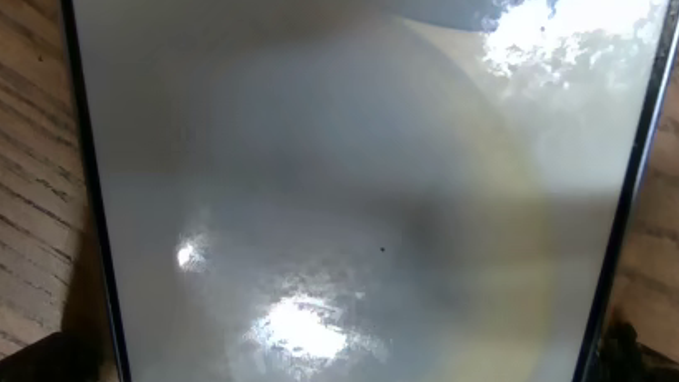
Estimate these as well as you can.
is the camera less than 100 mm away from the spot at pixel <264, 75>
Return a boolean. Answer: true
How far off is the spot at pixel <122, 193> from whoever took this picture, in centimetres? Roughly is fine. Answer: 8
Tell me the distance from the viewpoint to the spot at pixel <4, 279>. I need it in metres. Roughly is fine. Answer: 0.09
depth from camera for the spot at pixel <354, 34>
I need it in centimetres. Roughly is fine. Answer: 6
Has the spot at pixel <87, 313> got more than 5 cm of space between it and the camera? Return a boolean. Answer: true
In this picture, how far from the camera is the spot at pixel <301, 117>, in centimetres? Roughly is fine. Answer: 7
